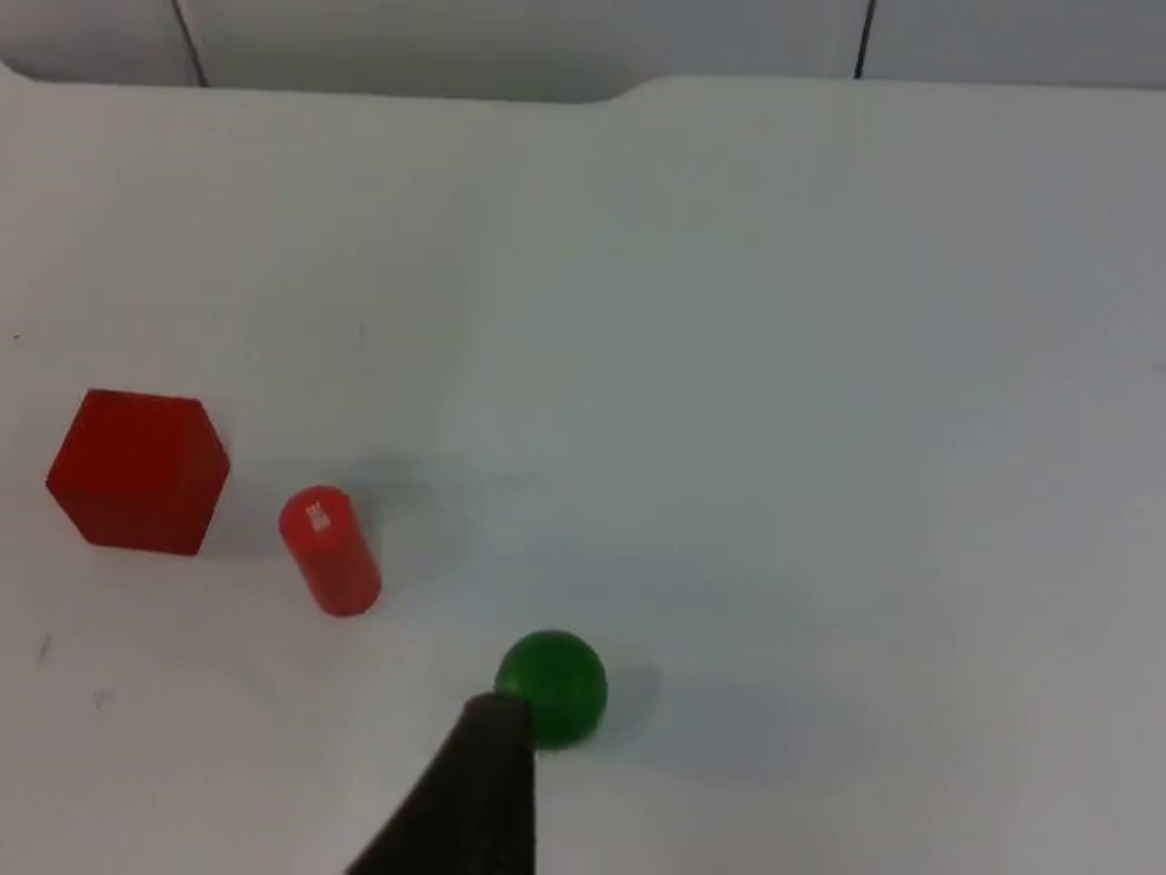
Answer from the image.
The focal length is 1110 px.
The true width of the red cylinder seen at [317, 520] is 2.6 centimetres.
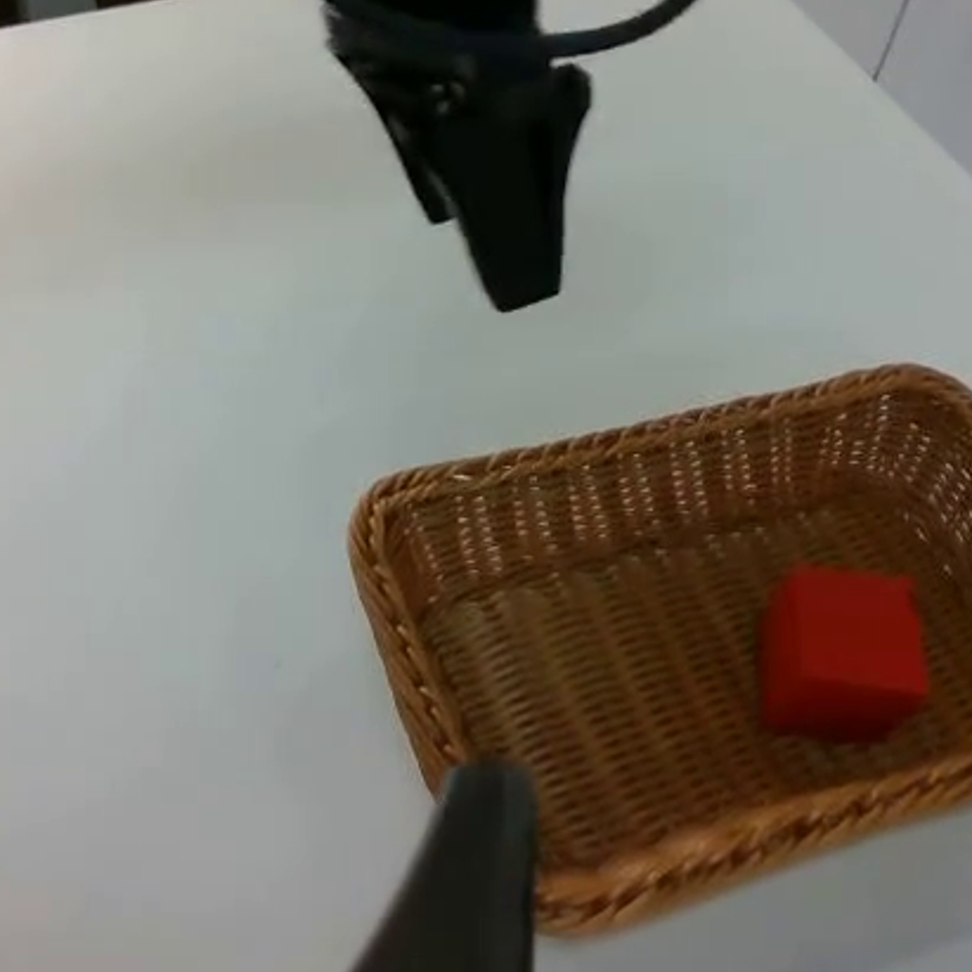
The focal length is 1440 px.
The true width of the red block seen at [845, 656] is 6.2 centimetres.
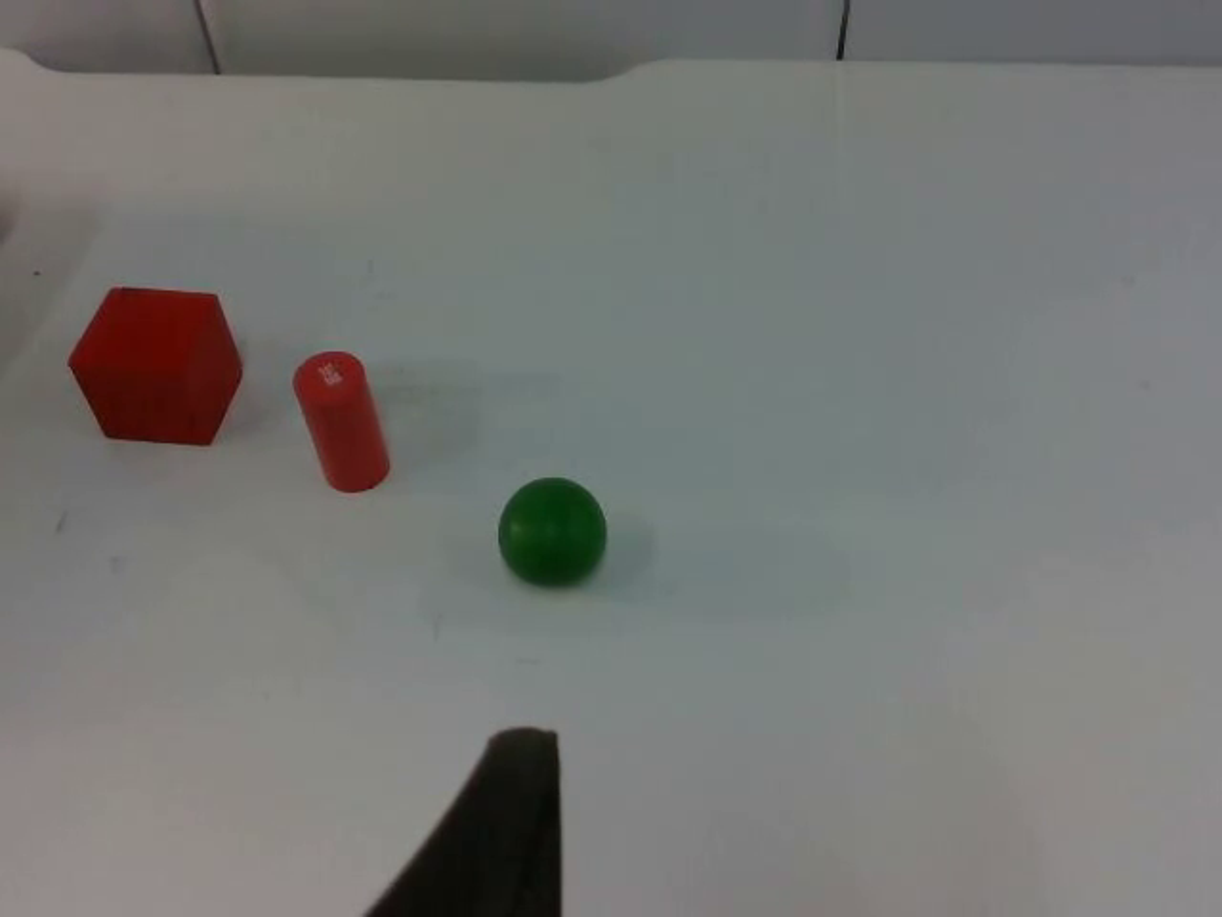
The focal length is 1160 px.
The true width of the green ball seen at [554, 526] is 4.2 centimetres.
